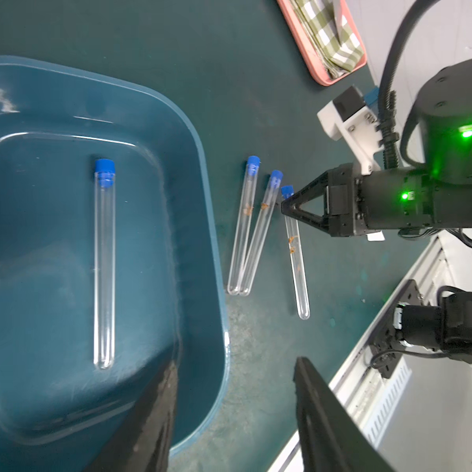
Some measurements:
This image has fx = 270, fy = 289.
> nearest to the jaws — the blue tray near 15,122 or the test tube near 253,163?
blue tray
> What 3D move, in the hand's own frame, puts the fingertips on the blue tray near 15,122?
16.3 cm left, 6.5 cm up and 14.5 cm forward
